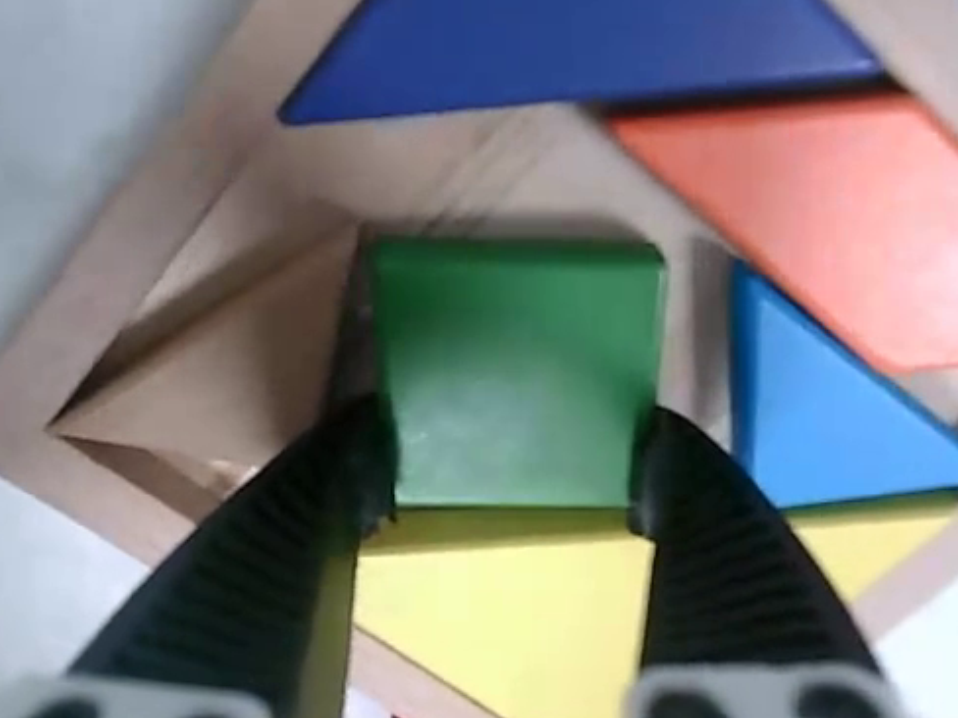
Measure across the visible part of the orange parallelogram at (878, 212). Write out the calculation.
True size ≈ 2.9 cm
Opposite edges: (798, 301), (949, 136)
Apparent size = √((949 - 798)² + (301 - 136)²) = 224 px
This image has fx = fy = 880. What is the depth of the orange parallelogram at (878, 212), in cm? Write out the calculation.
Distance = focal length · true size / apparent size = 880 · 2.9 / 224 = 11.4 cm
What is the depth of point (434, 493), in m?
0.142
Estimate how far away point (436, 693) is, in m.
0.165
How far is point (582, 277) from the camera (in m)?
0.125
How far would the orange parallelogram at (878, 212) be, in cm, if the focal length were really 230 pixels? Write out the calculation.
Distance = focal length · true size / apparent size = 230 · 2.9 / 224 = 3.0 cm
